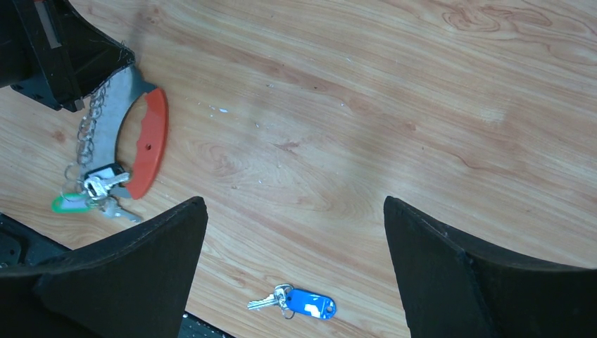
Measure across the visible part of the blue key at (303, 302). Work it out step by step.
True size ≈ 4.9 cm
Opposite edges: (285, 297), (335, 311)
Size in the image = √((335 − 285)² + (311 − 297)²) = 52 px
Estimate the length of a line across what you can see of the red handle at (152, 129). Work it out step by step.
True size ≈ 11.6 cm
Opposite edges: (138, 198), (161, 89)
Size in the image = √((161 − 138)² + (198 − 89)²) = 111 px
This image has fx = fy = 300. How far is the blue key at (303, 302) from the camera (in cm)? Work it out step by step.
Depth = focal length × true size ÷ size in the image = 300 × 4.9 ÷ 52 = 28.3 cm
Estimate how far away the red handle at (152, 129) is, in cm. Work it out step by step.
Depth = focal length × true size ÷ size in the image = 300 × 11.6 ÷ 111 = 31.4 cm
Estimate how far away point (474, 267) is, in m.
0.072
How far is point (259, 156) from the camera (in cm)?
29.3
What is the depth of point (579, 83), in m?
0.240
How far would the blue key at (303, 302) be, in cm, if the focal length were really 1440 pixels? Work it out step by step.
Depth = focal length × true size ÷ size in the image = 1440 × 4.9 ÷ 52 = 135.7 cm
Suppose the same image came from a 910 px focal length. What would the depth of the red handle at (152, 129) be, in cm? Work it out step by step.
Depth = focal length × true size ÷ size in the image = 910 × 11.6 ÷ 111 = 95.1 cm
